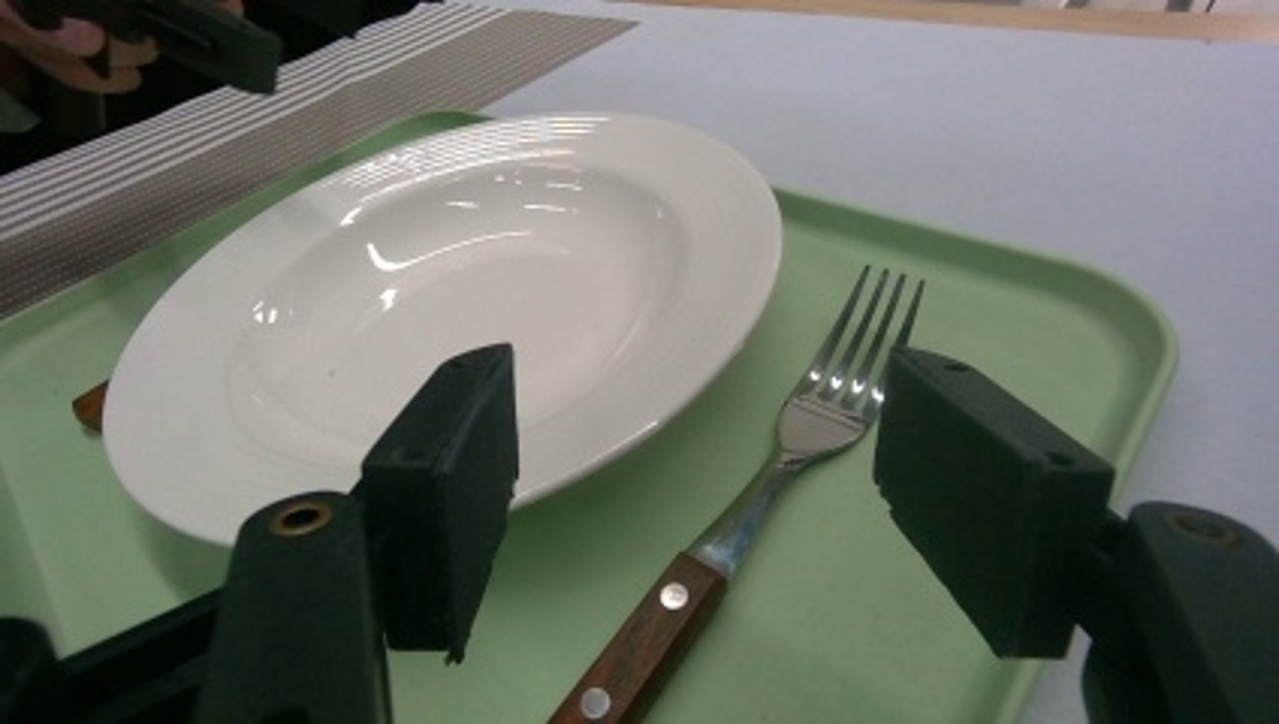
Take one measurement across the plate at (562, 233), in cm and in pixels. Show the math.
True span ≈ 20.6 cm
Edge pixels: (123, 361), (773, 280)
Apparent span = sqrt((773 - 123)^2 + (361 - 280)^2) = 655 px
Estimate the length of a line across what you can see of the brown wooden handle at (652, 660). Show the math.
True span ≈ 1.4 cm
Edge pixels: (619, 634), (671, 675)
Apparent span = sqrt((671 - 619)^2 + (675 - 634)^2) = 66 px
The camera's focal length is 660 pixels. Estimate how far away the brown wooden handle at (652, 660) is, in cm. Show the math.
Depth = focal length * true span / apparent span = 660 * 1.4 / 66 = 14.0 cm
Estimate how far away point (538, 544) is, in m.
0.173
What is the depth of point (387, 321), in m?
0.245
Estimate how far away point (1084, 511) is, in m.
0.068
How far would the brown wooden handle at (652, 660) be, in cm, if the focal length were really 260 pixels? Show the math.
Depth = focal length * true span / apparent span = 260 * 1.4 / 66 = 5.5 cm
